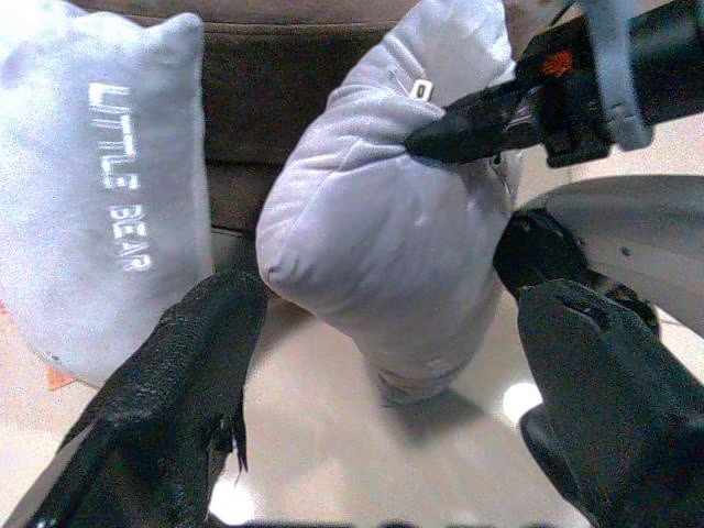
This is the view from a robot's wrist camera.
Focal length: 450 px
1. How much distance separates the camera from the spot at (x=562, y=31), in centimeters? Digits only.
20.8
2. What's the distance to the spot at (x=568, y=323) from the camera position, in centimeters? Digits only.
8.4
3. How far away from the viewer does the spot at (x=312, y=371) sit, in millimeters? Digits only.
570
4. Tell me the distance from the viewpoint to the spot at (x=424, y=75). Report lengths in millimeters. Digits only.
267
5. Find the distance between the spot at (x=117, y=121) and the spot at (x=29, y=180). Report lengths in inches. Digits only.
3.4
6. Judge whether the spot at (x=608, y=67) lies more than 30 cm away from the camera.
no
